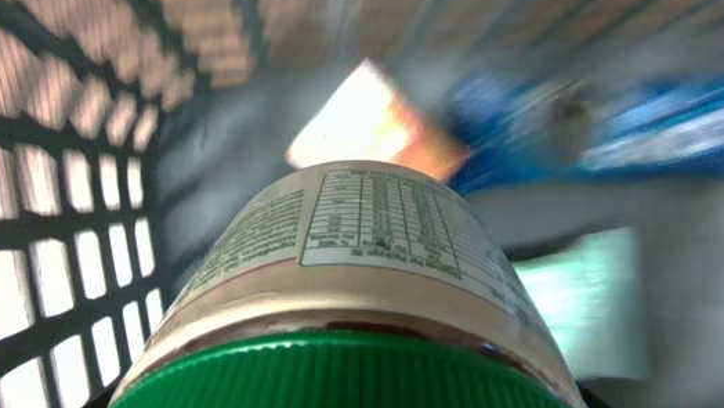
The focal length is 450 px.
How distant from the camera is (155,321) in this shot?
0.218m

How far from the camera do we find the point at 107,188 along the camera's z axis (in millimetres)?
190

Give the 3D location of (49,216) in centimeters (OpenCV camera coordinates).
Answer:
(-11.0, 0.4, 15.1)

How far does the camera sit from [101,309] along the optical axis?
0.574 feet

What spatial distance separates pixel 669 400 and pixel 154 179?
0.335 m

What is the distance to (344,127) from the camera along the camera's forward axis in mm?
222

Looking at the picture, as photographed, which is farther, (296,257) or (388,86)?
(388,86)

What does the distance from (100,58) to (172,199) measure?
98 mm

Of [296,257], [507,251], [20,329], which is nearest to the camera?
[296,257]

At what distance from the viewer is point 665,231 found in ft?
0.920

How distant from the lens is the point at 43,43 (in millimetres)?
132

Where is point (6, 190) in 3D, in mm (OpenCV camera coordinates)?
(-109, -4, 132)

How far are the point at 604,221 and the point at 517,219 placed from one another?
55 millimetres

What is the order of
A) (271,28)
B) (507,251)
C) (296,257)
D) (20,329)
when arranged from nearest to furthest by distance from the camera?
(296,257) < (20,329) < (271,28) < (507,251)

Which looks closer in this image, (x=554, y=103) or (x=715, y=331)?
(x=554, y=103)

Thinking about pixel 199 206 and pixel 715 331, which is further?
pixel 715 331

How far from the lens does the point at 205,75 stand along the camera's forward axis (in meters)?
0.214

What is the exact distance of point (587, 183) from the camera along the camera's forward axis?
0.892ft

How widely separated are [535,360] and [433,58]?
0.206 metres

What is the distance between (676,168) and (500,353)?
10.31 inches

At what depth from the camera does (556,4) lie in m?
0.201

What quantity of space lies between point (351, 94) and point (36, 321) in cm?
15.9

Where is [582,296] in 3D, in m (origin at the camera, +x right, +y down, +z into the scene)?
(0.132, 0.056, 0.273)
